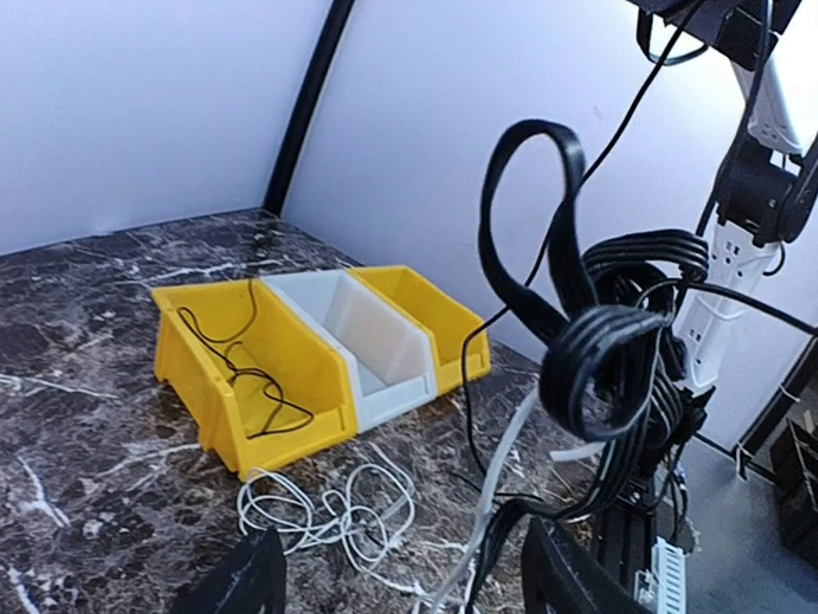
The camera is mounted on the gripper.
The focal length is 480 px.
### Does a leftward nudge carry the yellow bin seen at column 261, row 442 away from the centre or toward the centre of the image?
away from the centre

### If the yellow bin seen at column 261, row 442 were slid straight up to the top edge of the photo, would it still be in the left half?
yes

